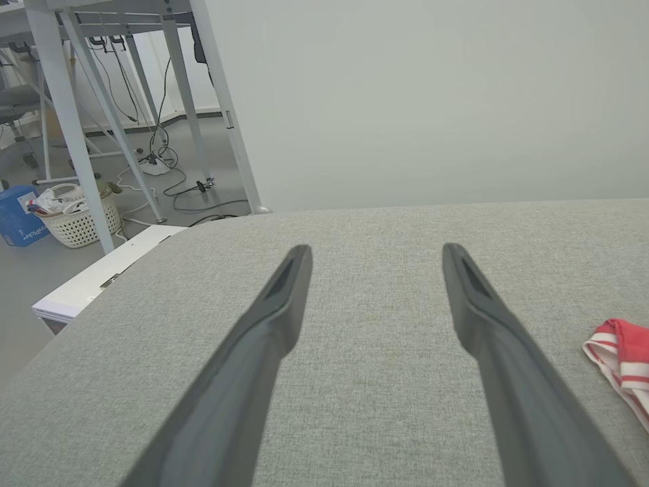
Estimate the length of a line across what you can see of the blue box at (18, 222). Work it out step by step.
Physical span: about 22.7 cm
Edge pixels: (5, 190), (28, 244)
Span in the image = sqrt((28 - 5)^2 + (244 - 190)^2) = 59 px
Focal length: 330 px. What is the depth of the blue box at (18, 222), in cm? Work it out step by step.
Depth = focal length * physical span / span in the image = 330 * 22.7 / 59 = 127.0 cm
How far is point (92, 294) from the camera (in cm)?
66.3
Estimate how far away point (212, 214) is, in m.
1.336
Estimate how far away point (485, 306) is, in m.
0.079
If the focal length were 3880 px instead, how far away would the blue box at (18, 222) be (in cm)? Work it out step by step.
Depth = focal length * physical span / span in the image = 3880 * 22.7 / 59 = 1492.8 cm
